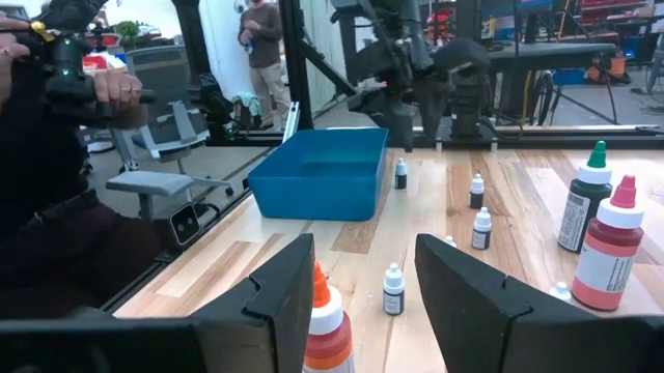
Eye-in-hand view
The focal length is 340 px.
* **est. length of the red bottle at column 614, row 233:** 0.117m
* **range to the tiny white-capped bottle at column 392, row 283:** 0.300m
